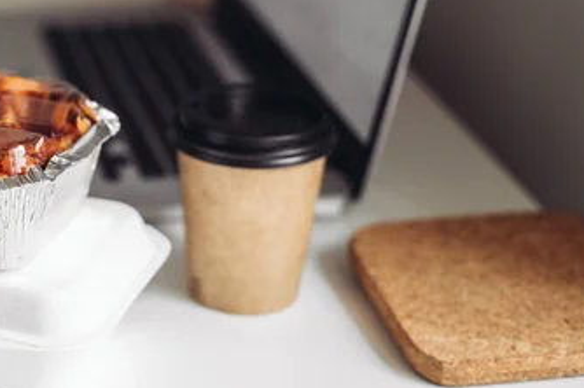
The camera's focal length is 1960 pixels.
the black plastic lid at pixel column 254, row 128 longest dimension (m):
0.08
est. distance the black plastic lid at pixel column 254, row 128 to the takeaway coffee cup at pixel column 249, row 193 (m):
0.03
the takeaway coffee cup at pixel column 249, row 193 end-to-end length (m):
0.11
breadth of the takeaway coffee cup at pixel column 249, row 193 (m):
0.07
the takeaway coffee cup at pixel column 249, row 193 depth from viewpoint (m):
0.97
